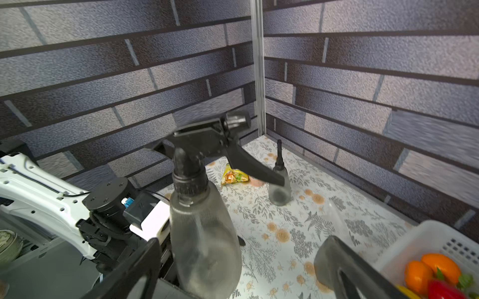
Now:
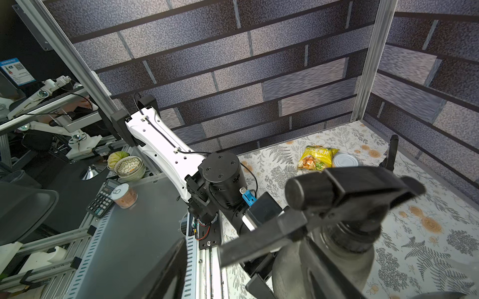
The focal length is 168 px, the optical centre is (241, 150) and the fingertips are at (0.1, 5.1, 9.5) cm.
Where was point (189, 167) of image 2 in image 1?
[83, 211]
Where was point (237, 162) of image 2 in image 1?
[126, 183]
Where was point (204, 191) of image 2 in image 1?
[103, 231]
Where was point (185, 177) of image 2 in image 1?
[76, 223]
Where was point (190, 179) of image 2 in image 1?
[84, 223]
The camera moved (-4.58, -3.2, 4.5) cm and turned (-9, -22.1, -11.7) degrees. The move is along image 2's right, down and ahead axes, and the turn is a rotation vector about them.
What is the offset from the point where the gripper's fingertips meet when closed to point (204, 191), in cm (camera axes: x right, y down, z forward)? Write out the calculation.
Match in image 1: (103, 231)
Lens distortion: small, but non-square pixels can throw off triangulation
Estimated depth ~ 31.0 cm
Right of the camera ~ -6.9 cm
Down from the camera ~ 7.1 cm
Offset = (right, down, depth) - fingertips = (-6.9, 7.1, 31.0) - (0.1, 5.1, 9.5) = (-7.0, 2.0, 21.5) cm
If I closed now, would that point be between the fingertips? no
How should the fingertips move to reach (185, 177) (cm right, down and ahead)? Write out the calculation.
Match in image 1: (76, 223)
Lens distortion: small, but non-square pixels can throw off triangulation
Estimated depth ~ 32.1 cm
Right of the camera ~ -10.8 cm
Down from the camera ~ 4.8 cm
Offset = (right, down, depth) - fingertips = (-10.8, 4.8, 32.1) - (0.1, 5.1, 9.5) = (-10.9, -0.3, 22.6) cm
If I closed now, would that point be between the fingertips? no
